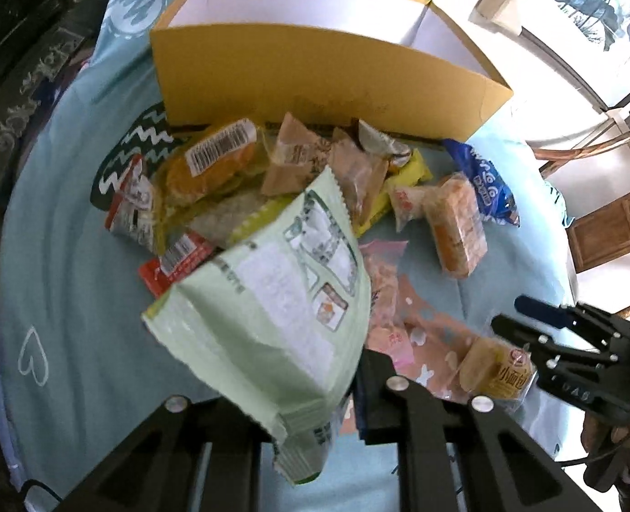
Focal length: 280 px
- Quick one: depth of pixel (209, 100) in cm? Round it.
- 19 cm.
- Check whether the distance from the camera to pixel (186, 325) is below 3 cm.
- Nope.
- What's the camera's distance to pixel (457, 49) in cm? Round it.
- 24 cm.
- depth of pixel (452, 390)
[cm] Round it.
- 20 cm.
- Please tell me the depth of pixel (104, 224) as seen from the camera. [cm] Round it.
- 19 cm.
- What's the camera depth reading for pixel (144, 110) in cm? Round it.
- 23 cm.
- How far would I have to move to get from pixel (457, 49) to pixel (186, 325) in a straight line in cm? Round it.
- 39 cm.
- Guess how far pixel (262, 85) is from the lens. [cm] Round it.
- 19 cm.
